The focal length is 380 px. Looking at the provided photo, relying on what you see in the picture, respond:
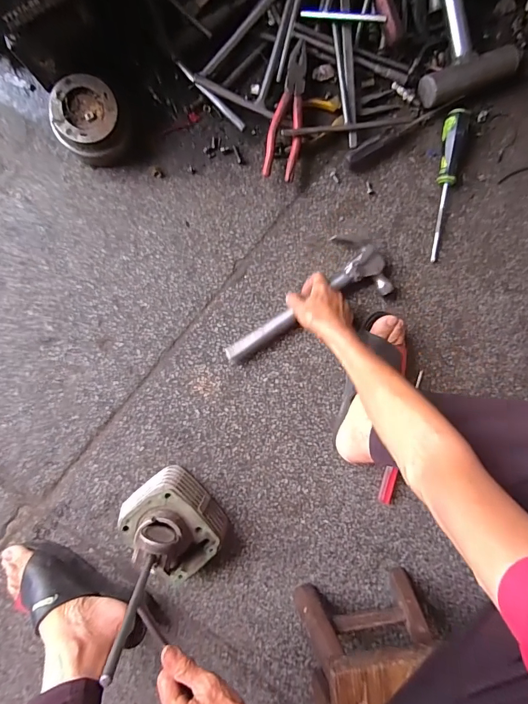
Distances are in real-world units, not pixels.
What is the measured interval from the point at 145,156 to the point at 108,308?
0.786 feet

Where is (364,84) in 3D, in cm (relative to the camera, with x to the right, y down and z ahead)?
(15.8, -41.9, 58.6)

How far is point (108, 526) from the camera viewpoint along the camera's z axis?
2.058 ft

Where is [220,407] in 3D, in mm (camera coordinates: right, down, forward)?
(-69, 87, 618)

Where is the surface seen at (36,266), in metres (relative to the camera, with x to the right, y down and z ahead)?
(-0.342, -0.130, 0.589)

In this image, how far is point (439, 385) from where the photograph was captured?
638 mm

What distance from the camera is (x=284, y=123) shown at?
0.575 metres

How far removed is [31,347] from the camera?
597 mm

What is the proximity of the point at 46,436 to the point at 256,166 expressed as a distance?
0.532 m

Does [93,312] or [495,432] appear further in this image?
[93,312]

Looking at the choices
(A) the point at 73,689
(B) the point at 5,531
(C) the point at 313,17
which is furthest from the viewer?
(B) the point at 5,531

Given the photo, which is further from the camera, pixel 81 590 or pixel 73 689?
pixel 81 590

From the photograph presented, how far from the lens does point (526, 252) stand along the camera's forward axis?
62.4 cm

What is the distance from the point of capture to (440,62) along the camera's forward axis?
0.584 meters

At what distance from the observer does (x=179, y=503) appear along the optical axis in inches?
22.32

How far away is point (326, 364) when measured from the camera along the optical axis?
0.624 m

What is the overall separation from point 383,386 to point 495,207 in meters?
0.442

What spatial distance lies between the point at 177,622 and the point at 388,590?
1.159ft

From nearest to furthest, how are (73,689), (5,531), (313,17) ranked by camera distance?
(73,689)
(313,17)
(5,531)

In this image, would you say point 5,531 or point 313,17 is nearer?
point 313,17

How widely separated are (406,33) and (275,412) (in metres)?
0.612

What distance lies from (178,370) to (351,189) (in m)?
0.398

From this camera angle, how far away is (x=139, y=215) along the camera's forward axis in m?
0.590
